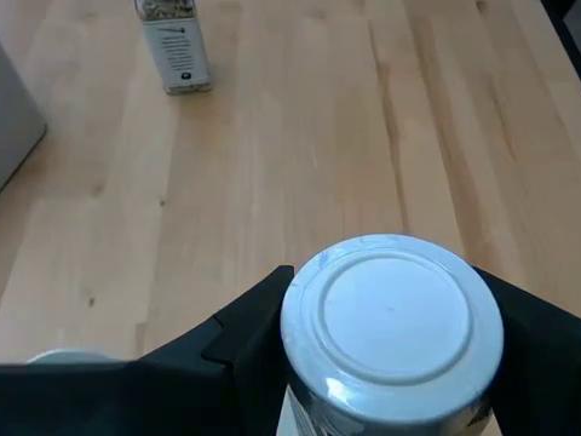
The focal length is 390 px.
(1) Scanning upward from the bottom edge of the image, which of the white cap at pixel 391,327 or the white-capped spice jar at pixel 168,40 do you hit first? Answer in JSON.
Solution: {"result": "the white cap"}
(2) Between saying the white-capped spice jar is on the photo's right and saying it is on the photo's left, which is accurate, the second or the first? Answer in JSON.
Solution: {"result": "the second"}
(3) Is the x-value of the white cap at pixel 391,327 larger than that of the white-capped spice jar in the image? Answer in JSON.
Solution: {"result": "yes"}
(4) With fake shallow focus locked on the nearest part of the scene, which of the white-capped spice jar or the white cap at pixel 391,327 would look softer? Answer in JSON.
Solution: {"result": "the white-capped spice jar"}
